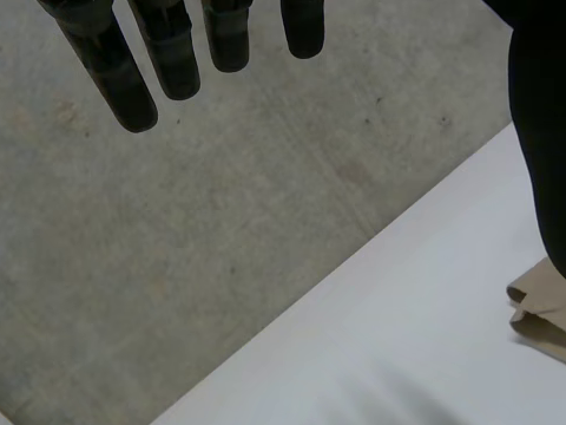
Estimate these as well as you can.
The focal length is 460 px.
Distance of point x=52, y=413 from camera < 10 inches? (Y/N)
N.
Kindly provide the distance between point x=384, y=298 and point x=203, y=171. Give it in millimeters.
~329 millimeters.
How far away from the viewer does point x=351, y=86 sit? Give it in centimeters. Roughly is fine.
~72 centimeters.
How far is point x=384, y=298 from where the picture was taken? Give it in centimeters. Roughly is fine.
~51 centimeters.
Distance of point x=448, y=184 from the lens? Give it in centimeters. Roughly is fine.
~71 centimeters.
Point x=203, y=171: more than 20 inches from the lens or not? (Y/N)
Y.
